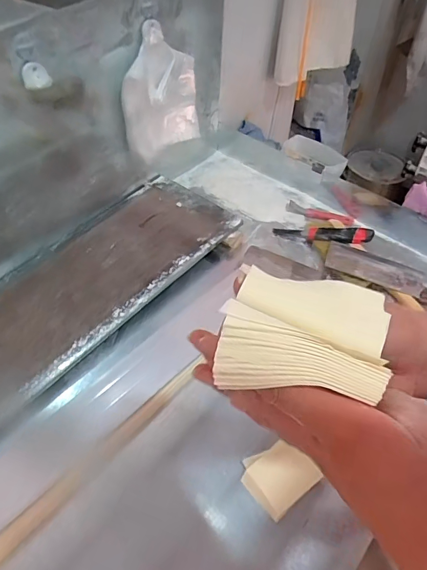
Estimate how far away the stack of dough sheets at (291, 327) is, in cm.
23.5
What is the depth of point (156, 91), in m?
0.814
